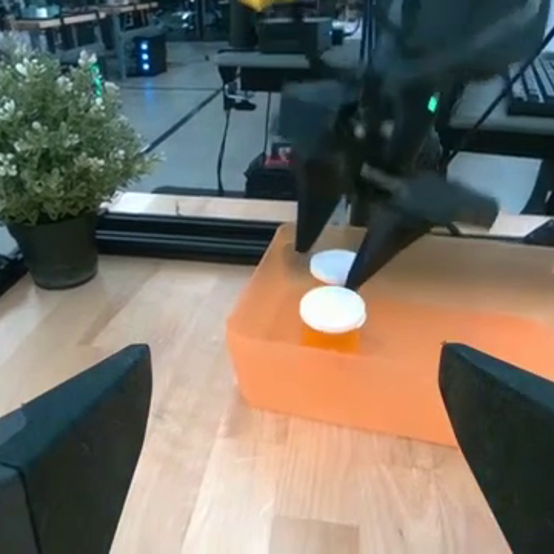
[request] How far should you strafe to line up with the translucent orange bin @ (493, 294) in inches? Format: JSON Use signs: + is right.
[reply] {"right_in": 7.8}
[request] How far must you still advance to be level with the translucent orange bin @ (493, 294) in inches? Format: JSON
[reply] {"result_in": 12.2}
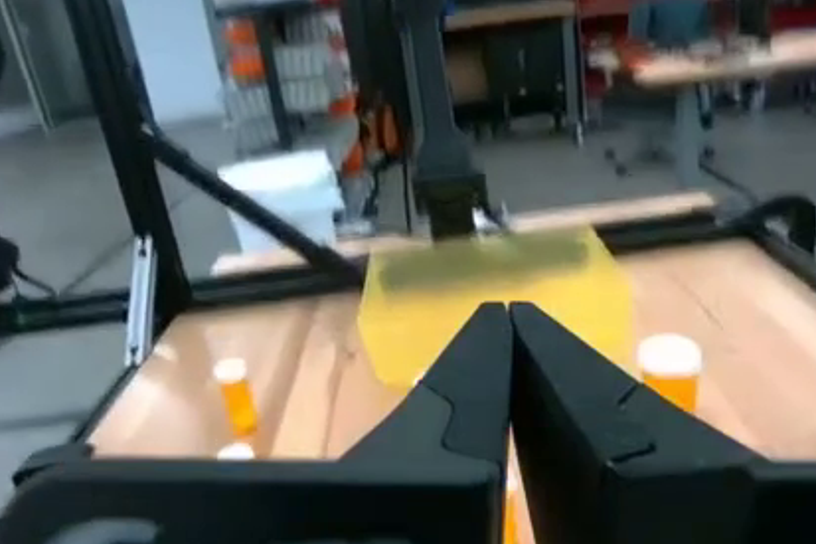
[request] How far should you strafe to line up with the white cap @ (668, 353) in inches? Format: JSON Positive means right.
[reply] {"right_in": 6.1}
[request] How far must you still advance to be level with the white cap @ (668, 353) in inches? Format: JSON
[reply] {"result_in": 12.2}
